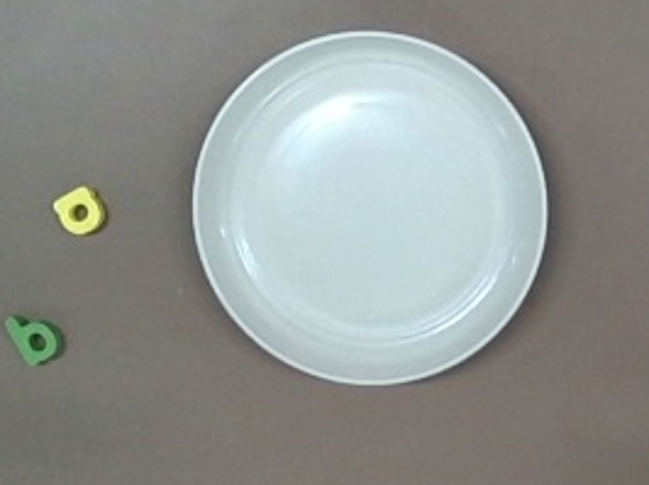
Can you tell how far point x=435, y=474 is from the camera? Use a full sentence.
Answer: The distance from the camera to point x=435, y=474 comes out to 56.6 cm.
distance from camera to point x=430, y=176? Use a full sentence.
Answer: From the viewpoint of this photo, point x=430, y=176 is 53.9 cm away.
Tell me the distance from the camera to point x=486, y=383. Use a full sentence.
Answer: Point x=486, y=383 appears at a camera distance of 55.4 cm.
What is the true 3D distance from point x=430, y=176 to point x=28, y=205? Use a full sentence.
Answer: The distance separating point x=430, y=176 and point x=28, y=205 is roughly 24.2 cm.
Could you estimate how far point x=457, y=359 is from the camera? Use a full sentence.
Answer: Point x=457, y=359 sits 53.3 cm from the camera.
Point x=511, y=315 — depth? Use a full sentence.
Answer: Measured from the camera, point x=511, y=315 is 52.3 cm away.
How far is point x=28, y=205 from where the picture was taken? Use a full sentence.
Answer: Point x=28, y=205 lies at roughly 59.1 cm from the camera.
